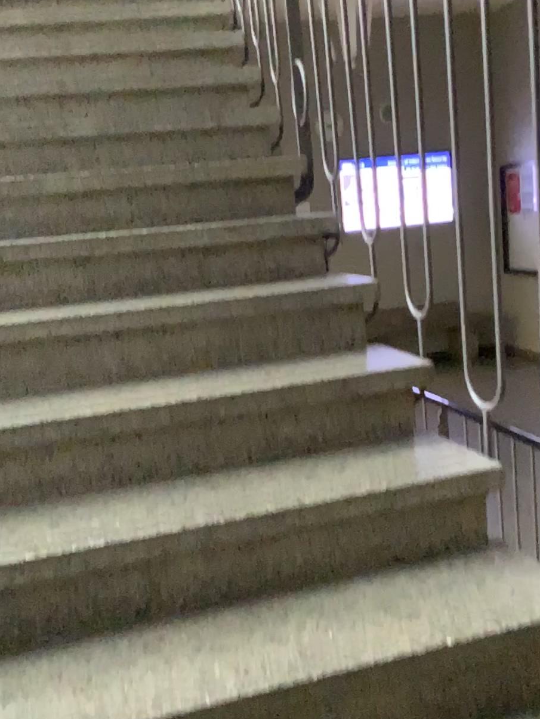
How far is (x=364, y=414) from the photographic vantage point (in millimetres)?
1935

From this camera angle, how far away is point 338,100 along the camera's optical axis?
2.41m

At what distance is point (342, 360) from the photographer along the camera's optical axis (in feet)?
7.00

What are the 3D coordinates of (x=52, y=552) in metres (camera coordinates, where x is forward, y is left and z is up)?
(1.55, 0.35, -0.31)

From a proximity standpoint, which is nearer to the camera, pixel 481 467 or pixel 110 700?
pixel 110 700

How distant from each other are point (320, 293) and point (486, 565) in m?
0.78

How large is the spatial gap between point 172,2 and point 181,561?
3.00m

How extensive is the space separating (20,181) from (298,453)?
53.6 inches

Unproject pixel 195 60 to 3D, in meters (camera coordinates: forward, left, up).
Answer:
(3.49, 0.26, 1.07)

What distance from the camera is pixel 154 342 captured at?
2140 mm

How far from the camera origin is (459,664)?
1396 mm

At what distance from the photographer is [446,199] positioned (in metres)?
1.96

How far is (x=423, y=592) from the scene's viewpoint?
1.62 metres

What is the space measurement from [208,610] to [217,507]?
190mm

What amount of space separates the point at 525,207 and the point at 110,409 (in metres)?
0.89

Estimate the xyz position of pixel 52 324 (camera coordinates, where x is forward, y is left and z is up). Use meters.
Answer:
(2.11, 0.47, 0.08)

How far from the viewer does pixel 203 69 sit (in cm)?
341

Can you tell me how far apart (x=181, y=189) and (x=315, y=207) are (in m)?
0.43

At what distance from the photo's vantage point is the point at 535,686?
4.74 ft

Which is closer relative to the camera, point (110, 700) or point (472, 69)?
point (110, 700)
